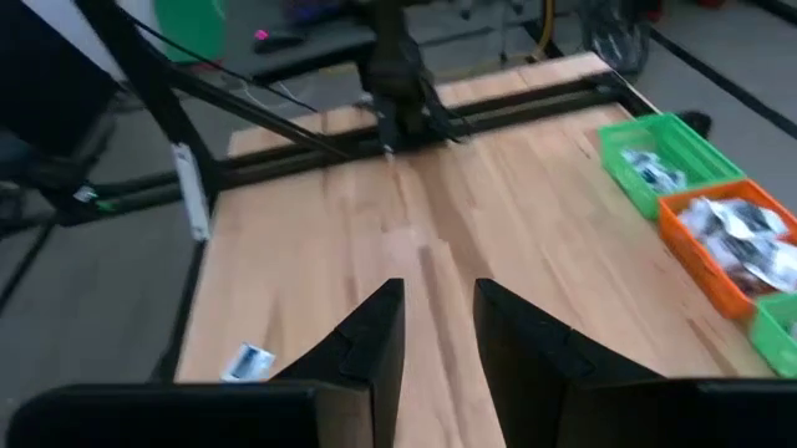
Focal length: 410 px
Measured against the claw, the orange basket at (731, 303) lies right.
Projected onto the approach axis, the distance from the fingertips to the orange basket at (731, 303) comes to 10.1 inches.
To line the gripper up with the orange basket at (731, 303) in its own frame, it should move 12.5 inches right and 6.3 inches down.
